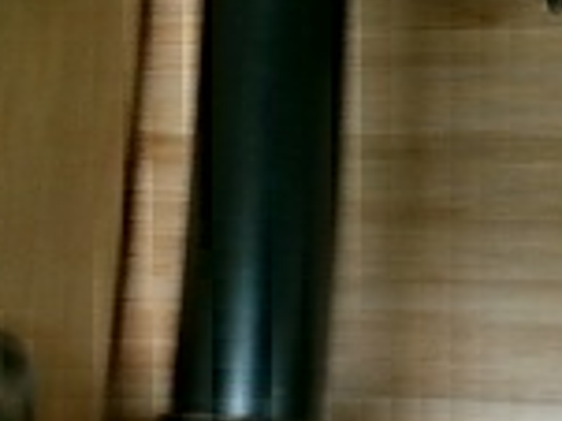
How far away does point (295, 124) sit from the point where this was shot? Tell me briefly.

15.9 cm.

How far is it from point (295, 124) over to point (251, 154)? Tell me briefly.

About 0.7 cm apart.

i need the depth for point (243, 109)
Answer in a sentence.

It's roughly 15.9 cm from the lens.

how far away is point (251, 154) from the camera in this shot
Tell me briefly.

Approximately 15.8 cm.

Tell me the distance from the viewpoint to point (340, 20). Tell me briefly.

Roughly 16.4 cm from the viewpoint.

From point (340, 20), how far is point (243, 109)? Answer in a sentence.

I get 2.0 cm.

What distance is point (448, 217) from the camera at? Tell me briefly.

Roughly 22.2 cm.

